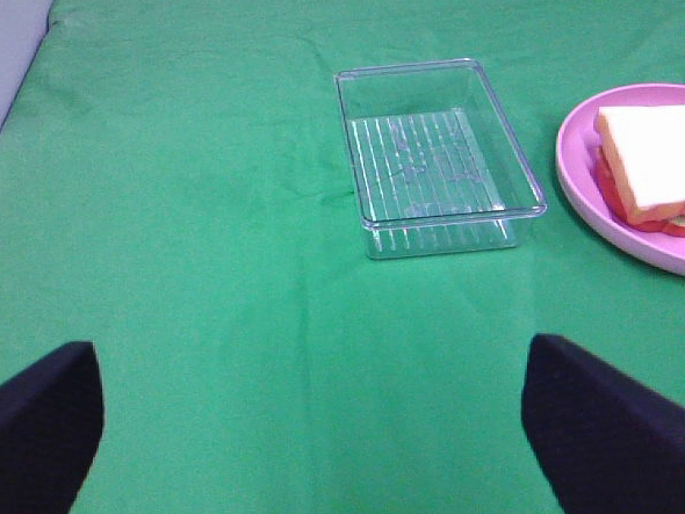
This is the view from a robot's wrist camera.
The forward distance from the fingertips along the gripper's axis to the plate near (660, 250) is 27 cm.
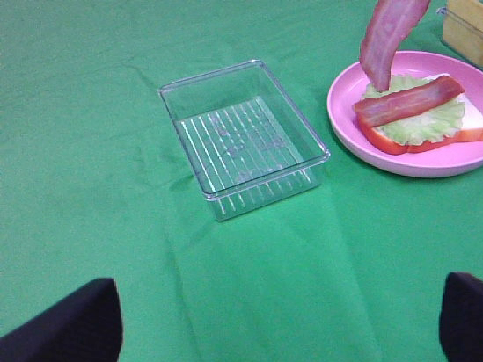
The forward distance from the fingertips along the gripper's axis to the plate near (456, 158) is 36 cm.
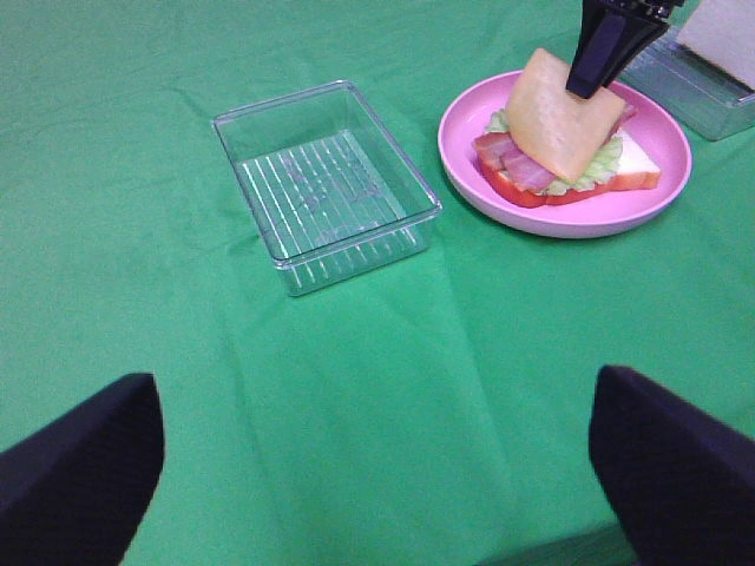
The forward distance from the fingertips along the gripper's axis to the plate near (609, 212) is 36 cm.
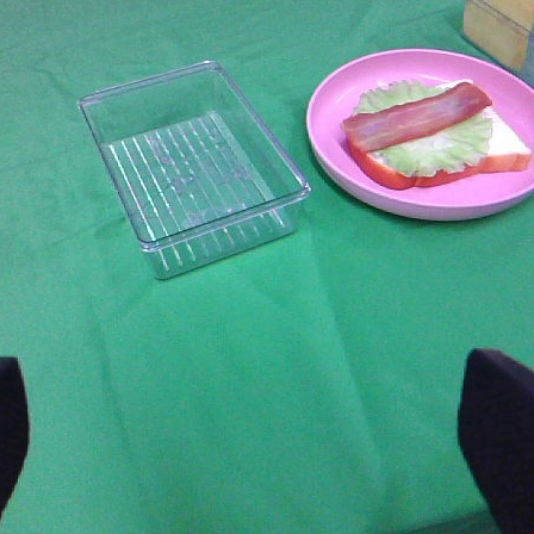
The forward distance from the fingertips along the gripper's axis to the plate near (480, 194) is 36 cm.
